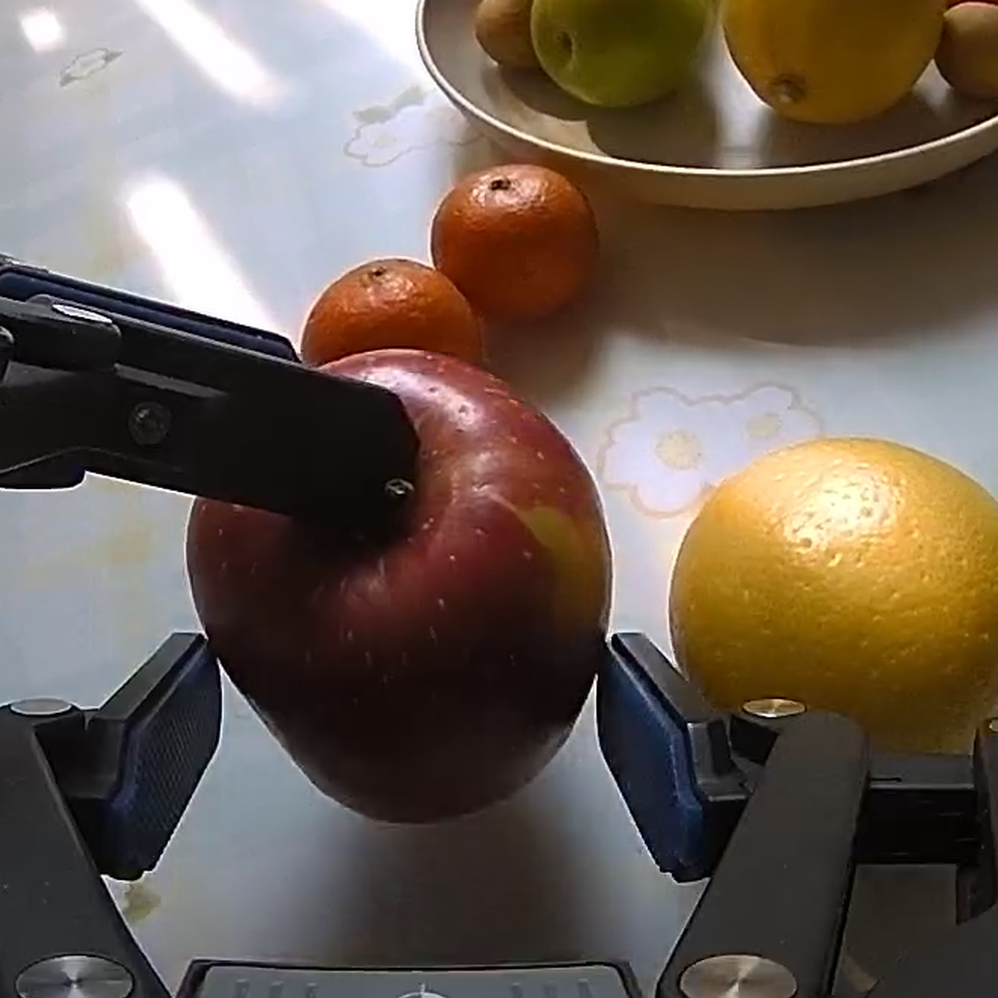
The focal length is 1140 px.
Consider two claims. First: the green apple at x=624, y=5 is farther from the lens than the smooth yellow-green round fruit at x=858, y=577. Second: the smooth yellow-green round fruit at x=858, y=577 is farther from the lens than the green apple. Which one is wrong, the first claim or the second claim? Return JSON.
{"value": "the second claim"}
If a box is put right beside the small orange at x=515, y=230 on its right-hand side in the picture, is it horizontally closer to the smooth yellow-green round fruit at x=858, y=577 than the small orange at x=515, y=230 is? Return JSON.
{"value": "yes"}
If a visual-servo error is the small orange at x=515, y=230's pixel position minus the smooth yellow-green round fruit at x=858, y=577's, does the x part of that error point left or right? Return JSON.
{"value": "left"}
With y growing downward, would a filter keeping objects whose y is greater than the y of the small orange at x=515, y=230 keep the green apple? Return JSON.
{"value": "no"}
